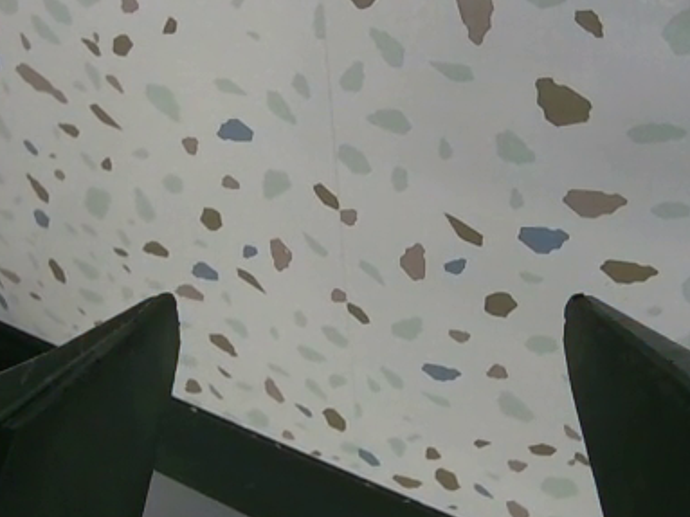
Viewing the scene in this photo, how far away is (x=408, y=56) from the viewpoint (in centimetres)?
23.8

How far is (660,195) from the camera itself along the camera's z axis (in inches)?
8.87

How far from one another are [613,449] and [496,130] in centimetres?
14.5

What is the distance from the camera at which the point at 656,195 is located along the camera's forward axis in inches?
8.89

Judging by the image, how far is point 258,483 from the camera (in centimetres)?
50.5

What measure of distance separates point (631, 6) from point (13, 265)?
0.431m

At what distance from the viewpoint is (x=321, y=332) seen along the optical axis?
36.3 centimetres

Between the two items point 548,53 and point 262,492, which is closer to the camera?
point 548,53

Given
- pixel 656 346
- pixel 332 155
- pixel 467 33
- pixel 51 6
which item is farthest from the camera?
pixel 51 6

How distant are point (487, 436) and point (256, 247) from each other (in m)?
0.147

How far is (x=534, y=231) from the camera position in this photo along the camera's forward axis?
0.259m

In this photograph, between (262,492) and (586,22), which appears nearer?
(586,22)

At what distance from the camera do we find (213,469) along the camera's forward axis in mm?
525

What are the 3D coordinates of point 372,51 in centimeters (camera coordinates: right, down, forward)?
(1.0, -7.2, 24.4)

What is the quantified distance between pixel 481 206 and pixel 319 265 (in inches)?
3.74

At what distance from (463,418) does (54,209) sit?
0.848ft

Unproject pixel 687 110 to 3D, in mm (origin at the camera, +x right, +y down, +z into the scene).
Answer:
(102, -44, 204)

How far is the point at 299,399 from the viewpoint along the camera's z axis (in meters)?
0.416

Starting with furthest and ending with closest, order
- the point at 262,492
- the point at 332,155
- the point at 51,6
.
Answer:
the point at 262,492
the point at 51,6
the point at 332,155

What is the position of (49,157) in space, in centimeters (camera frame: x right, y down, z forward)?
(-15.8, -5.4, 38.3)

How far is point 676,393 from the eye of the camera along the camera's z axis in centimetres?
9.2

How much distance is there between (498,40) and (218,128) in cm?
13.5
